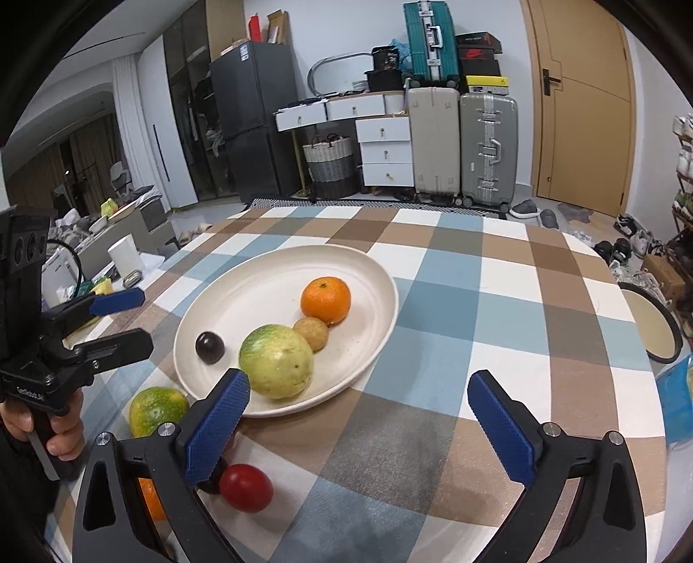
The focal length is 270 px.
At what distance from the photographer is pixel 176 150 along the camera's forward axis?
2097 millimetres

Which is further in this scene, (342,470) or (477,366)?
(477,366)

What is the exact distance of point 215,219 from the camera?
2.09m

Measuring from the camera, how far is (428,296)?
23.8cm

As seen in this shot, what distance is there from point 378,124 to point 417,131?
0.823ft

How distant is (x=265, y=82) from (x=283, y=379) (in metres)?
2.23

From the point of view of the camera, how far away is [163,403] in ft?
0.42

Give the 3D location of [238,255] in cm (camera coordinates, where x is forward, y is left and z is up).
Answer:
(35.7, 17.5, 6.4)

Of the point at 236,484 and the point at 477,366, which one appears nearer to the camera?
the point at 236,484

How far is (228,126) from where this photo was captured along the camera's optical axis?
1.69 m

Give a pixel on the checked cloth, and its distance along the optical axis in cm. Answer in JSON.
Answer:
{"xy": [477, 303], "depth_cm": 22.2}

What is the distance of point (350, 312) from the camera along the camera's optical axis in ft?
0.75

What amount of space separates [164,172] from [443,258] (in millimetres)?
3601

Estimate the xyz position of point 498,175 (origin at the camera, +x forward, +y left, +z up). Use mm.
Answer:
(1282, -817, 729)

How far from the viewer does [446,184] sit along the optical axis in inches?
58.83

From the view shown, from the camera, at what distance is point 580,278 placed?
0.23m

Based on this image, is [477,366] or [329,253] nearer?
[477,366]

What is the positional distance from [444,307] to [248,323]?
17.9 cm
